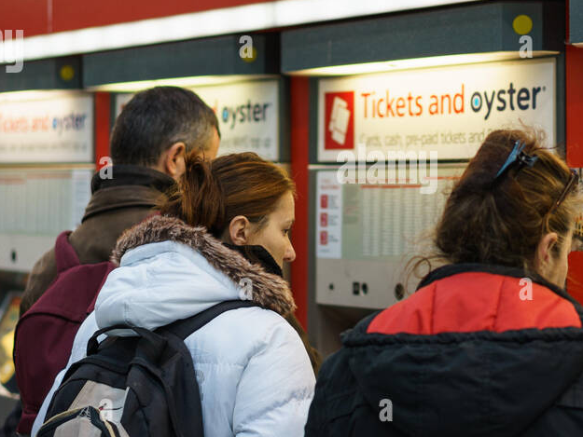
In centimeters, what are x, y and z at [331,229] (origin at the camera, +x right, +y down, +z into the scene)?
(12, 3, 325)

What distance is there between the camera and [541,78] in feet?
8.82

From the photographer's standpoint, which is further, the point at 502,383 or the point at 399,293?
the point at 399,293

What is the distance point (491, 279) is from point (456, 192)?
0.50 feet

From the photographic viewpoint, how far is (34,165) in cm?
450

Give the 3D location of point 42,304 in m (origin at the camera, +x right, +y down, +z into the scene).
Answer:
(-0.53, 0.18, 2.46)

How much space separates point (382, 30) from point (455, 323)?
5.04 feet

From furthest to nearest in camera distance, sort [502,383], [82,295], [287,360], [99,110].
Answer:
1. [99,110]
2. [82,295]
3. [287,360]
4. [502,383]

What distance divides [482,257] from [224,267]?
1.80 ft

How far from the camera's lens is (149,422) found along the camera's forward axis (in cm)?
184

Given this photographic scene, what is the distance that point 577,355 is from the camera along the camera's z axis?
1411 mm

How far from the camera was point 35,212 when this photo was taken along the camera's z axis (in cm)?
450

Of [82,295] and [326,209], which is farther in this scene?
[326,209]

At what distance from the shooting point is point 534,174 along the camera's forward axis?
1.56 meters

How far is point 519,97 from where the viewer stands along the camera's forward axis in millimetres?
2742

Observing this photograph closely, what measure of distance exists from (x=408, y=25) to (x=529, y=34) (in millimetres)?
353

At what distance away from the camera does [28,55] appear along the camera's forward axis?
4.16 m

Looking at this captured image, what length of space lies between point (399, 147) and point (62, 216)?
1.75 metres

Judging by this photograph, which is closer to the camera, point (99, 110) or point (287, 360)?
point (287, 360)

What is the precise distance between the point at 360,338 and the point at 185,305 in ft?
1.52

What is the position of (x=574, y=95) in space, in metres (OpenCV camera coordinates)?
(0.67, -0.29, 2.63)

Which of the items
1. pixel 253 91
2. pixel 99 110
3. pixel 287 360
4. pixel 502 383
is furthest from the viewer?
pixel 99 110

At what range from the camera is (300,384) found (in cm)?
187
